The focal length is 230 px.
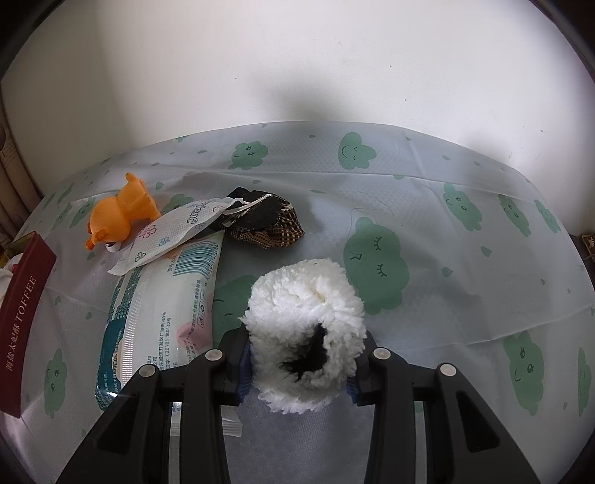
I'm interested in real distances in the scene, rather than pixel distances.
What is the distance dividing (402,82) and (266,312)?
0.31 m

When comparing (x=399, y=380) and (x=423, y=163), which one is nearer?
(x=399, y=380)

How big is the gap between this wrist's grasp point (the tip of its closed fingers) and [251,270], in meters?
0.04

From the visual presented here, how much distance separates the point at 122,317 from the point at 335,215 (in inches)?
6.37

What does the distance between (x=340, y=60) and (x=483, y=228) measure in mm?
249

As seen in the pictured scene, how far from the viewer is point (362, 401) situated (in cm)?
6.4

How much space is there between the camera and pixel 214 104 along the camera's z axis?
0.877ft

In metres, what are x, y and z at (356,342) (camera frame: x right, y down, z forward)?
(0.021, 0.031, 0.073)

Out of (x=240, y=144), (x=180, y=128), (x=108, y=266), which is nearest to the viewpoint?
(x=108, y=266)

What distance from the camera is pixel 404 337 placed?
0.11m

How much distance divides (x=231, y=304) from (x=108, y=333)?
0.08m

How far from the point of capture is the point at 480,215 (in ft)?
0.56

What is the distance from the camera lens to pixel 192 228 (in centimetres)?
12.9

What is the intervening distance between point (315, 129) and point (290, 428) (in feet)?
0.99

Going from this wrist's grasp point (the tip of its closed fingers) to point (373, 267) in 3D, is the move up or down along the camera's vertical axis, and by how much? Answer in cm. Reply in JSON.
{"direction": "up", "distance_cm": 2.7}

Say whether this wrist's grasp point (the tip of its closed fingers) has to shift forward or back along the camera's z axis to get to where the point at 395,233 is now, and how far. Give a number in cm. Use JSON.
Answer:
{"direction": "forward", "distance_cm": 2.9}

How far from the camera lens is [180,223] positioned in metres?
0.13

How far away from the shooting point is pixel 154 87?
23.6cm

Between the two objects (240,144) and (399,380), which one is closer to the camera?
(399,380)

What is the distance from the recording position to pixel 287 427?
0.09m

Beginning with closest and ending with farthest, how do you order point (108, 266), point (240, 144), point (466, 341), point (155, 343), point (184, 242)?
point (155, 343) → point (466, 341) → point (184, 242) → point (108, 266) → point (240, 144)

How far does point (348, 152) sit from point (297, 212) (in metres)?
0.12

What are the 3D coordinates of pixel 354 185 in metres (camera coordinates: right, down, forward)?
(0.054, -0.062, 0.200)

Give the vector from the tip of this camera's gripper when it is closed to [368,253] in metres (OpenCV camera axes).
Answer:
(0.048, -0.036, 0.021)

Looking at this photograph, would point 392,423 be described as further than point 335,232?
No

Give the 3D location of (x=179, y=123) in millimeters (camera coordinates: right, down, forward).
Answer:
(-189, -209, 291)

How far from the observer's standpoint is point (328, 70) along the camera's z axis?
217mm
